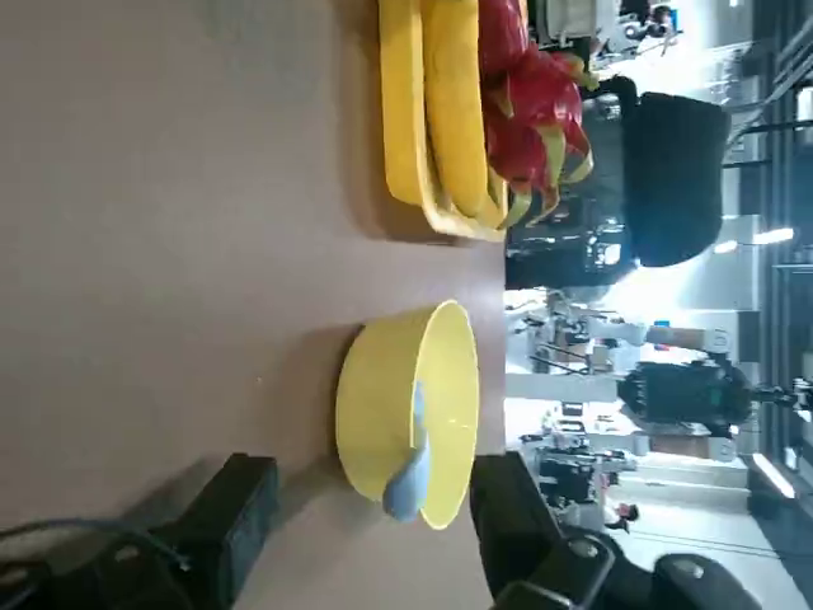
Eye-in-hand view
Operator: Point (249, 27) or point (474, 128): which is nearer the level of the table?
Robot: Point (249, 27)
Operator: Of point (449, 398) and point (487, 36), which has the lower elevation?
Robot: Point (449, 398)
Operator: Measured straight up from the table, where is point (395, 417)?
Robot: 3.9 cm
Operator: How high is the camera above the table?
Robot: 12.6 cm
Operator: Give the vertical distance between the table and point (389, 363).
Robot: 3.2 cm
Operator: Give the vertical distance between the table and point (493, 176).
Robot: 4.2 cm
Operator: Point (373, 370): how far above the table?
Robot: 2.3 cm
